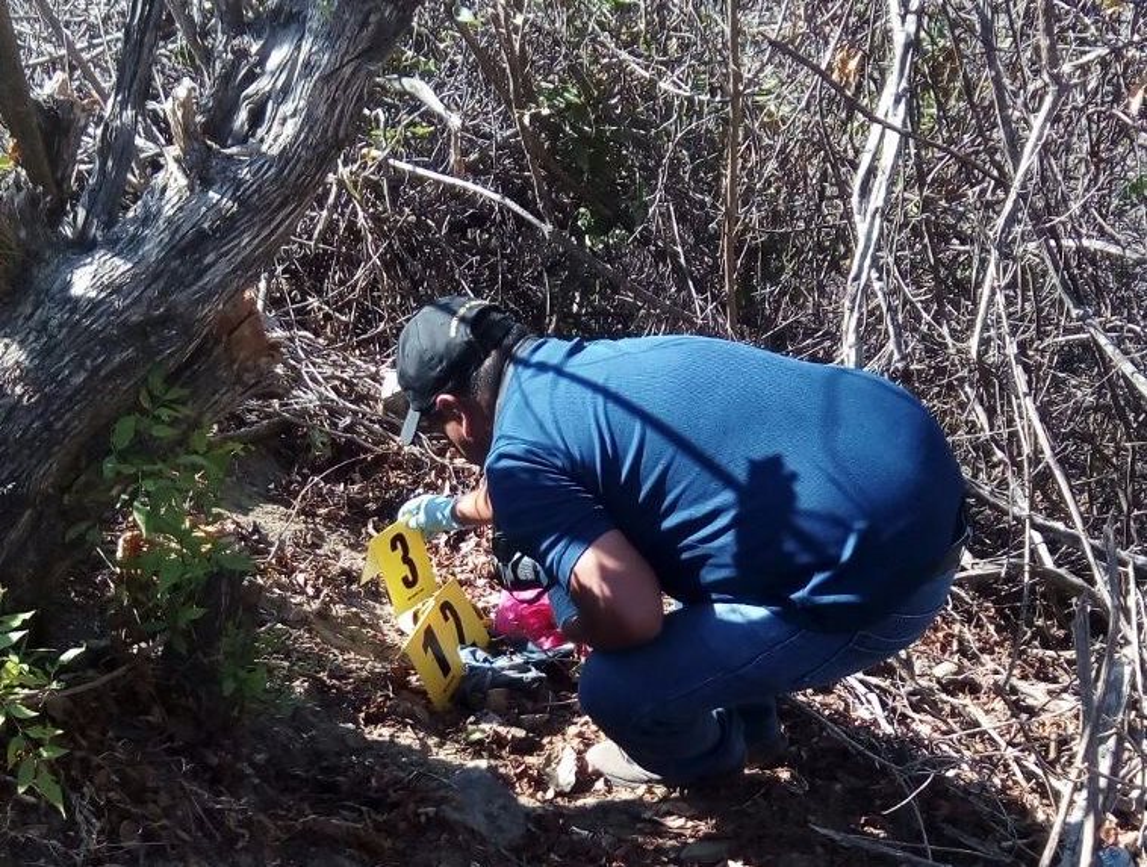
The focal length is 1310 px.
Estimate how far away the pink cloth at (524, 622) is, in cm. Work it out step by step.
Edges: (492, 621), (557, 621)
Actual size: about 19.8 cm
Apparent size = 557 - 492 = 65 px
Depth = focal length * actual size / apparent size = 1310 * 19.8 / 65 = 399.0 cm
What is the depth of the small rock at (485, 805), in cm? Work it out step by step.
Edges: (448, 780), (527, 826)
Actual size: about 22.9 cm
Apparent size = sqrt((527 - 448)^2 + (826 - 780)^2) = 91 px
Depth = focal length * actual size / apparent size = 1310 * 22.9 / 91 = 329.7 cm
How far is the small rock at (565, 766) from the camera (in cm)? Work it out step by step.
Edges: (567, 745), (561, 794)
Actual size: about 13.2 cm
Apparent size = sqrt((567 - 561)^2 + (794 - 745)^2) = 49 px
Depth = focal length * actual size / apparent size = 1310 * 13.2 / 49 = 352.9 cm
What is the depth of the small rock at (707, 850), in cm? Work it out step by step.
Edges: (680, 852), (729, 852)
Actual size: about 12.3 cm
Apparent size = 729 - 680 = 49 px
Depth = focal length * actual size / apparent size = 1310 * 12.3 / 49 = 328.8 cm
